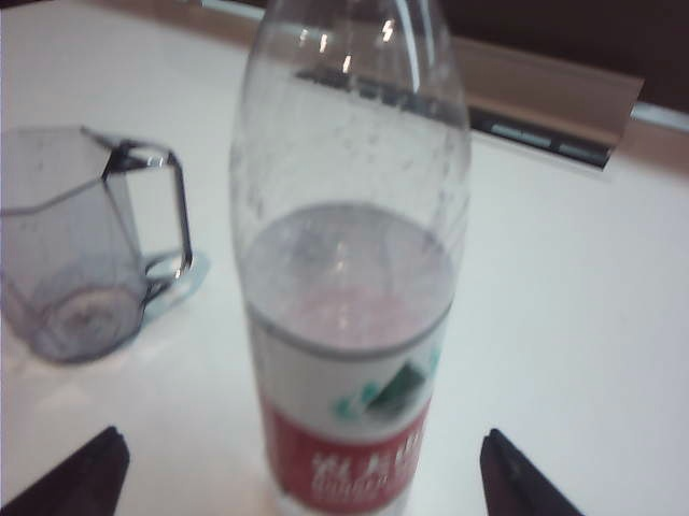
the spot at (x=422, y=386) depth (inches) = 5.6
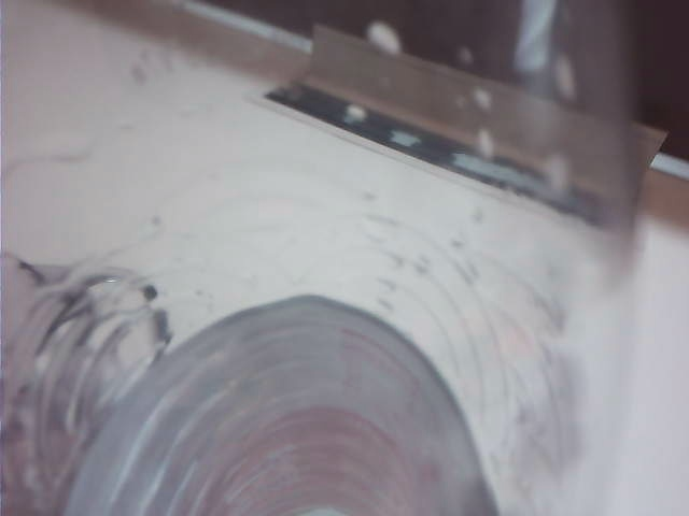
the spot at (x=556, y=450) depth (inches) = 9.8
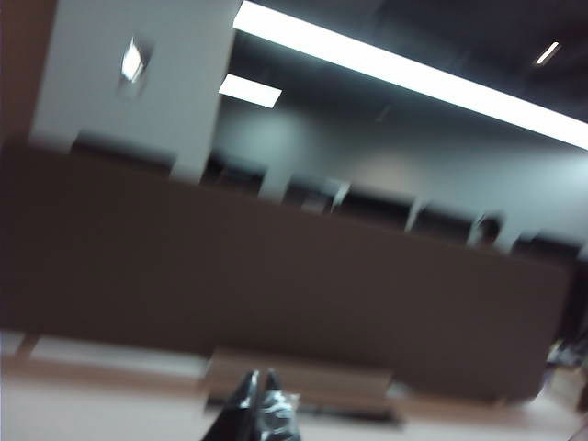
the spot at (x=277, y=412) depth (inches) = 3.2
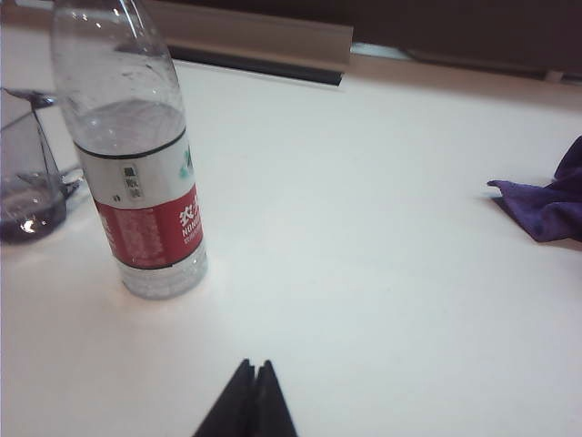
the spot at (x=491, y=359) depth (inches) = 11.1
